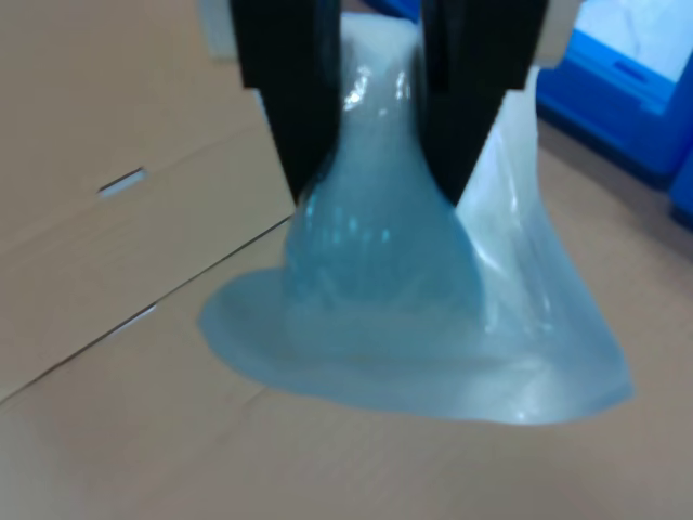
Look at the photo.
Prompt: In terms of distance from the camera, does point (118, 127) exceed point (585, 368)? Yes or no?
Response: Yes

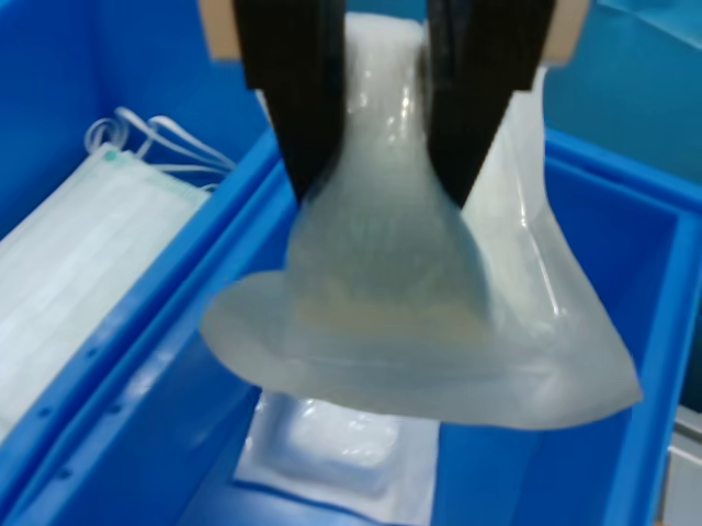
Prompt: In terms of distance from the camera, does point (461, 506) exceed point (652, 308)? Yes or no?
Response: Yes

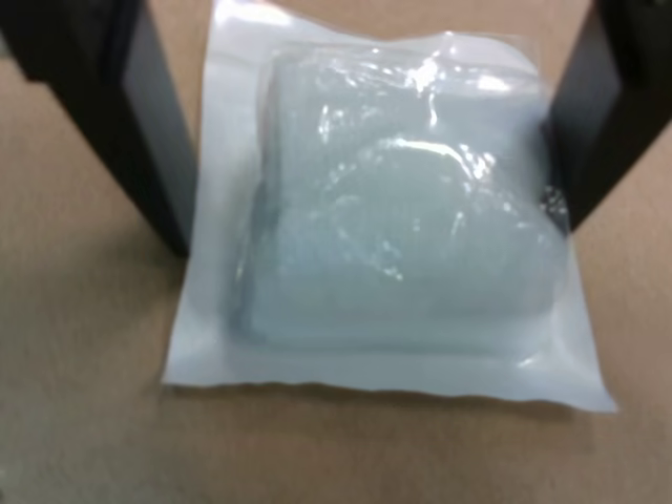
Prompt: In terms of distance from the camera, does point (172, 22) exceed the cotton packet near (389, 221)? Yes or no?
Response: Yes

